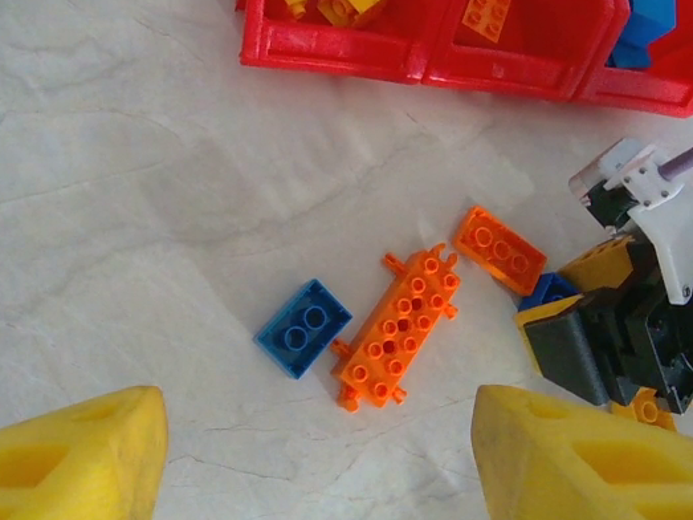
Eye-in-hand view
Input: In photo terms, if a rope tied to the orange clip brick near column 485, row 239 is pulled leftwards, does the orange clip brick near column 485, row 239 move away from the centre or toward the centre?
Output: toward the centre
Input: If this photo were rotated a quarter turn clockwise, which part would the orange clip brick near column 485, row 239 end up in, top or bottom?
Output: bottom
Input: If fog creeps into the image from the bottom edge, which of the orange clip brick near column 485, row 239 or the blue brick near column 309, row 323 is swallowed first?
Output: the blue brick
